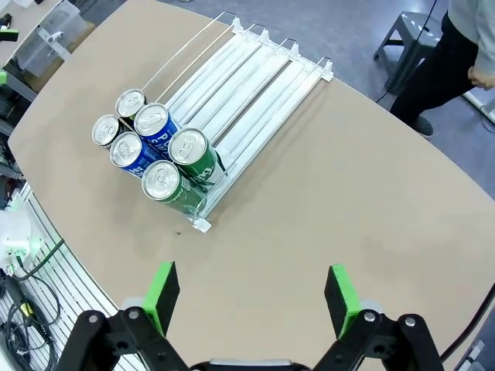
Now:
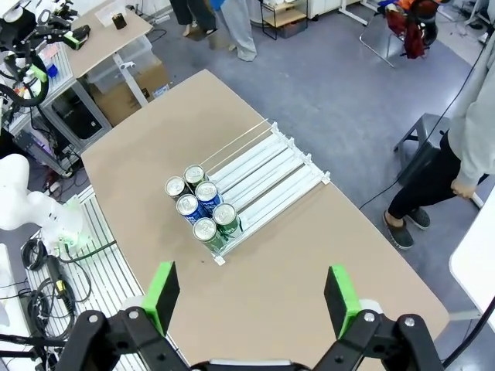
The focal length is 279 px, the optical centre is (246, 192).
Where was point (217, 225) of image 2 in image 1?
[180, 168]
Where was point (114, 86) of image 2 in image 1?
[48, 66]
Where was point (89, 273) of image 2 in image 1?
[52, 285]
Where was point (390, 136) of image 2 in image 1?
[367, 45]
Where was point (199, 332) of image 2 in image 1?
[202, 339]
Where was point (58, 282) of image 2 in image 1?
[22, 306]
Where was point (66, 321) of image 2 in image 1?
[47, 350]
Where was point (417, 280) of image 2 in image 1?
[478, 191]
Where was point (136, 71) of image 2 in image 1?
[68, 42]
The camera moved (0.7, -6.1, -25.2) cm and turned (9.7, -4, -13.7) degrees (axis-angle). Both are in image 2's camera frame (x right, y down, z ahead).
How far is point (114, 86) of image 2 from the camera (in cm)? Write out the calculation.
Same point in image 1: (48, 66)
Lens distortion: too large to triangulate
Depth ≈ 182.1 cm
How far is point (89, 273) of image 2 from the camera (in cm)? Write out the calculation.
Same point in image 1: (52, 285)
Lens distortion: too large to triangulate
Depth ≈ 86.7 cm
